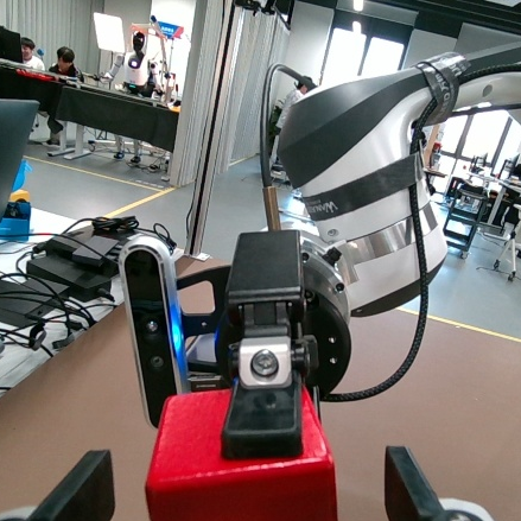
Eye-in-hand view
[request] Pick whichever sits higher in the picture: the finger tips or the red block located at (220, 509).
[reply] the finger tips
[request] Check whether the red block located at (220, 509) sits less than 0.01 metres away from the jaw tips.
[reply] no
